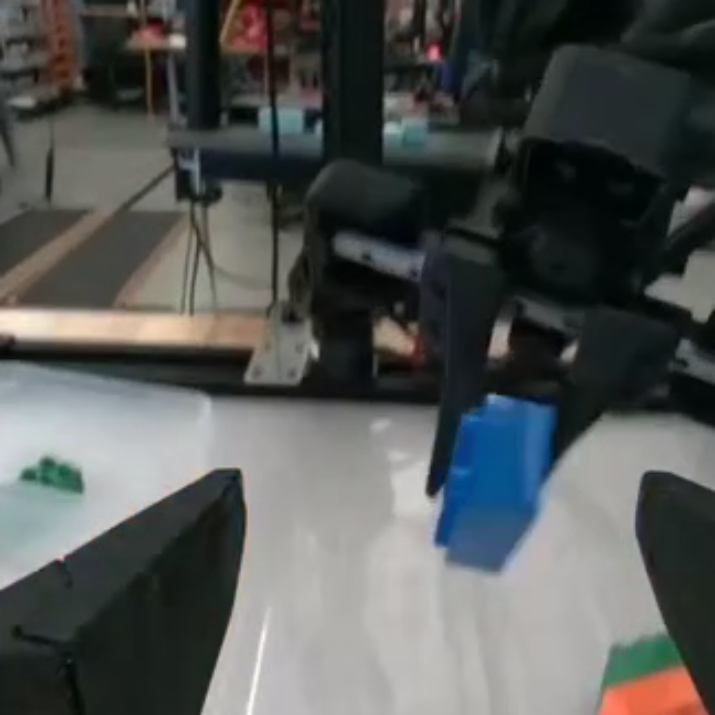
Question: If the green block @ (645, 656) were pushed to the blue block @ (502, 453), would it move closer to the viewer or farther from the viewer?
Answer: closer

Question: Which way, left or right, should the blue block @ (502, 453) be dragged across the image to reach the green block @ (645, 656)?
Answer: right

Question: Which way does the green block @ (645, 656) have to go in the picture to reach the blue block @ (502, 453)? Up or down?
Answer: up

